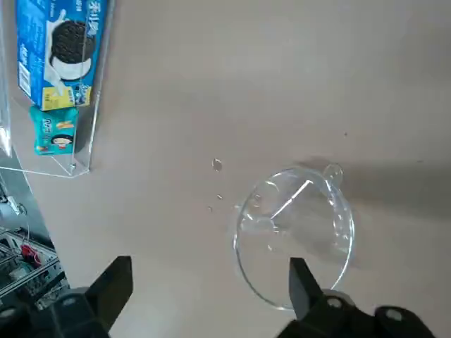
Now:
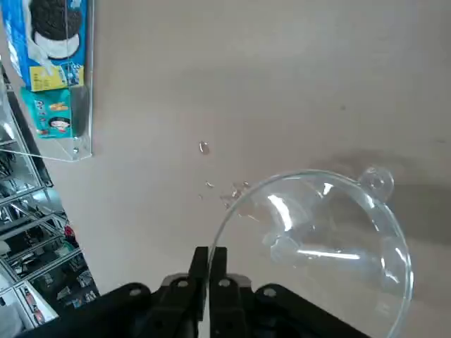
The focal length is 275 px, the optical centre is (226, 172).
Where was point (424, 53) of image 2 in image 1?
[407, 96]
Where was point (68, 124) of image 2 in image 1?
[69, 141]
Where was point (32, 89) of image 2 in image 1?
[42, 108]
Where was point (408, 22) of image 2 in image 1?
[395, 74]
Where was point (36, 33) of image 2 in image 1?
[54, 57]
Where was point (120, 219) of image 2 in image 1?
[117, 232]
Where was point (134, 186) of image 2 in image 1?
[137, 200]
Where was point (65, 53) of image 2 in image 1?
[78, 74]
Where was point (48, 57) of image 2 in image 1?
[61, 79]
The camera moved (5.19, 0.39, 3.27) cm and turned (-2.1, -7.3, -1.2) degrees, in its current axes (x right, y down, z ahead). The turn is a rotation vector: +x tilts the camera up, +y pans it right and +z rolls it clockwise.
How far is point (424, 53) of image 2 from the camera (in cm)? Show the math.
Same point in image 1: (407, 96)
Lens distortion: small
With the camera's turn undone = (407, 96) rotated by (2.1, 7.3, 1.2) degrees = (467, 81)
Disparity in x = 467 - 424 = 43 px
Pixels from centre = 467 - 226 = 241 px
Depth = (focal length * move right - pixels from centre * move ahead) / disparity = (275 * 5.19 - 241 * 3.27) / 43 = (1427.25 - 788.07) / 43 = 639.18 / 43 = 14.9 cm
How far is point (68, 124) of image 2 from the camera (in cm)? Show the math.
Same point in image 1: (69, 141)
Lens distortion: small
With the camera's turn undone = (69, 141) rotated by (2.1, 7.3, 1.2) degrees = (113, 130)
Disparity in x = 113 - 68 = 45 px
Pixels from centre = 113 - 226 = -113 px
Depth = (focal length * move right - pixels from centre * move ahead) / disparity = (275 * 5.19 - (-113) * 3.27) / 45 = (1427.25 - (-369.51)) / 45 = 1796.76 / 45 = 39.9 cm
